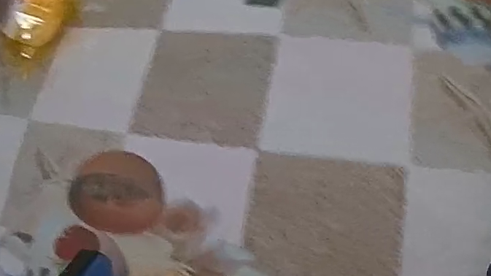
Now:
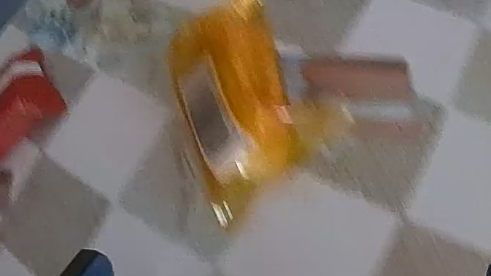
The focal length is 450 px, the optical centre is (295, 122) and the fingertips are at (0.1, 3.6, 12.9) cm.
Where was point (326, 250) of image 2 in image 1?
[105, 73]
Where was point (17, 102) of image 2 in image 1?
out of view
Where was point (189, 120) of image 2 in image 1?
out of view
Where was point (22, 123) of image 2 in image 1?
out of view
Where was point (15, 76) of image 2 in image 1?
out of view
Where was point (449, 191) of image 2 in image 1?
[198, 0]
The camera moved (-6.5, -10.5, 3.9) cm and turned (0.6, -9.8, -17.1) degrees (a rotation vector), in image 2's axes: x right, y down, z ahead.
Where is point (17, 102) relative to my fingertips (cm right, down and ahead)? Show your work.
Match in image 1: out of view, so can't triangulate
Depth ≈ 22.9 cm
Right of the camera ≈ -16.4 cm
Down from the camera ≈ -1.2 cm
Offset = (right, down, depth) - fingertips = (-16.4, -1.2, 22.9) - (0.1, 3.6, 12.9) = (-16.5, -4.8, 10.0) cm
Would the fingertips close on that exact spot? no
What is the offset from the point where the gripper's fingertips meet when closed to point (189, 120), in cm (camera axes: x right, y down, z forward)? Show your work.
Match in image 1: out of view, so can't triangulate
Depth ≈ 20.0 cm
Right of the camera = (x - centre x) × depth / focal length = (189 - 295) × 20.0 / 450 = -4.7 cm
Down from the camera = (y - centre y) × depth / focal length = (120 - 122) × 20.0 / 450 = -0.1 cm
Offset = (right, down, depth) - fingertips = (-4.7, -0.1, 20.0) - (0.1, 3.6, 12.9) = (-4.8, -3.7, 7.1) cm
Would the fingertips close on that exact spot? no
